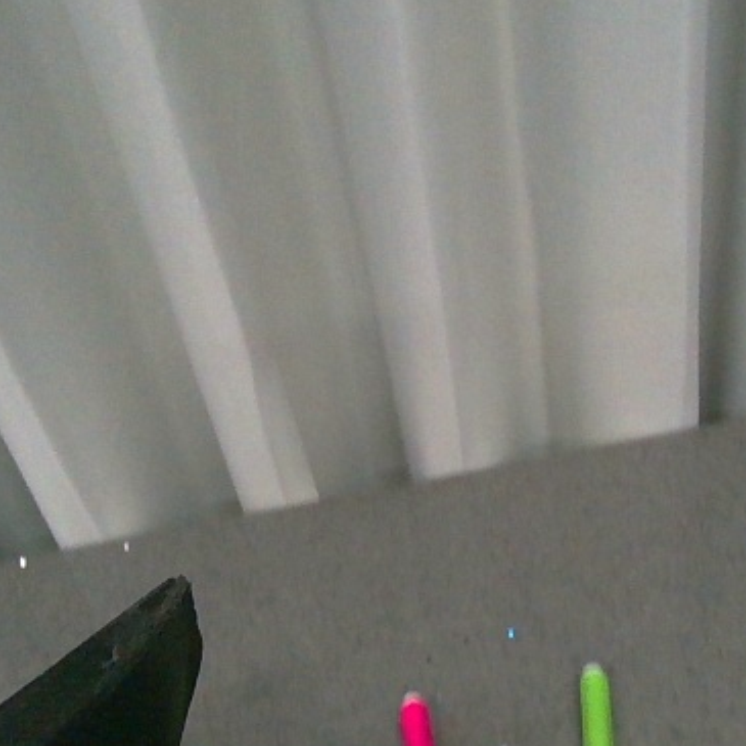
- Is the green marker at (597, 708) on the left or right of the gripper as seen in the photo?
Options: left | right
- right
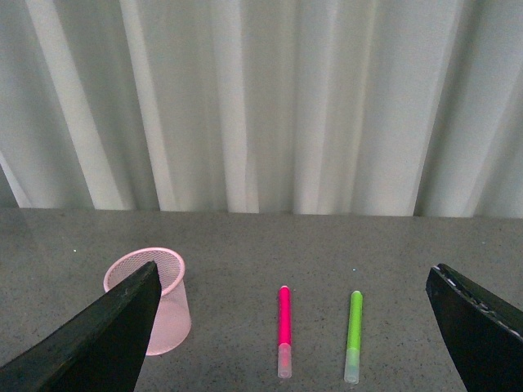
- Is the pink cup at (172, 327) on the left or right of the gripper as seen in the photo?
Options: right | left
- left
